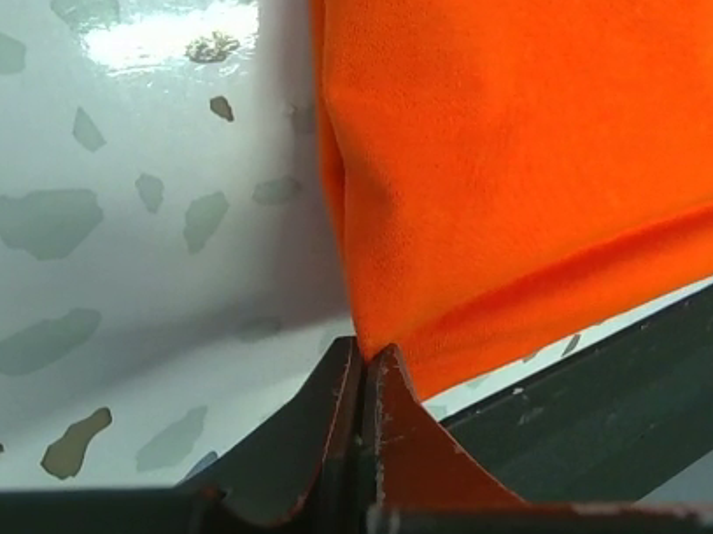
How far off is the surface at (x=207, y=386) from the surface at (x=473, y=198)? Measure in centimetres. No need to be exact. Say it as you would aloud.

eight centimetres

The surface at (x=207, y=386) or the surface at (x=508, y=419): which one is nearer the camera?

the surface at (x=207, y=386)

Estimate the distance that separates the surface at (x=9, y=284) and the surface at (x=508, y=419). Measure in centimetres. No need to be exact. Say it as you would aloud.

seventeen centimetres

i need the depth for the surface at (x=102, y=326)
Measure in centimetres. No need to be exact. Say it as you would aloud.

fifteen centimetres

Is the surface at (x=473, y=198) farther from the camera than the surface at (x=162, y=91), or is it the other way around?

the surface at (x=473, y=198)

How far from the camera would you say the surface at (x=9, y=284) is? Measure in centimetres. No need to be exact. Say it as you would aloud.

thirteen centimetres

